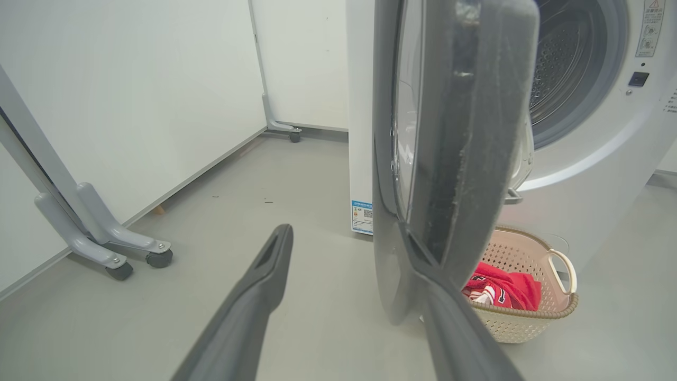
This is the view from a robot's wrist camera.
- How far apart, point to point, are the surface at [233, 41] and the surface at [129, 105] in centimeters?
- Around 48.4 centimeters.
- Which one is less deep in the scene, the surface at [280, 73] or the surface at [129, 105]?
- The surface at [129, 105], I think.
- am i right that the surface at [157, 36] is further from camera than the surface at [310, 74]
- no
- Tell me if the surface at [340, 186] is nearer to the camera than 200 centimeters.
- yes
- Tell me the distance from the viewpoint to the surface at [145, 226]. In centimeters, please.
- Estimated at 80.3 centimeters.
- How far away does the surface at [233, 41] sit from the point where this was shot in centimeters?
- It's 100.1 centimeters away.
- distance from the surface at [145, 226] to the surface at [340, 186] in centimeters?
- roughly 66.4 centimeters
